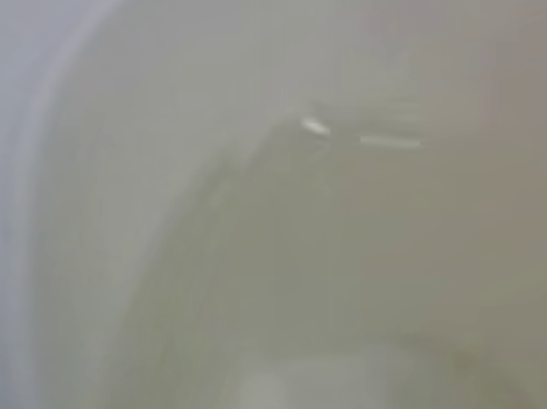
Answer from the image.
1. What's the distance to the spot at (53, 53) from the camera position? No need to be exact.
Around 0.24 m.
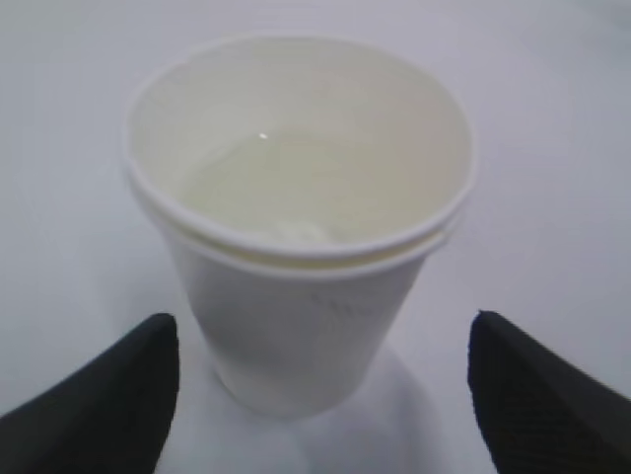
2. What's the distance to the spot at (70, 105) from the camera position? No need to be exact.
Around 0.24 m.
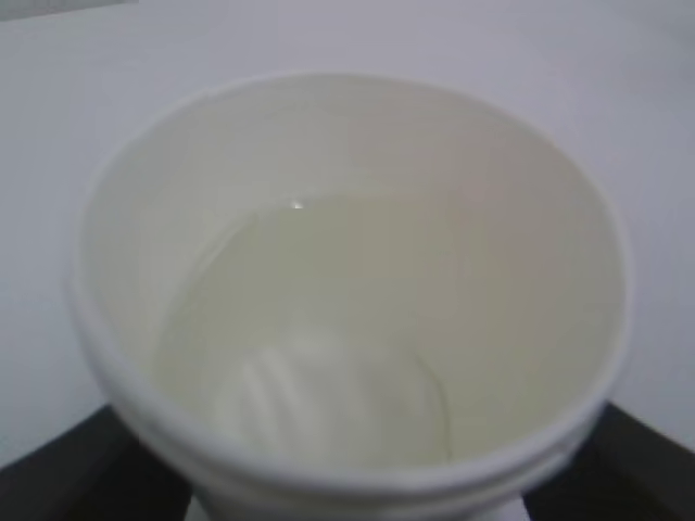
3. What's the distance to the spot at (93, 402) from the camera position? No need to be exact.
Around 0.14 m.
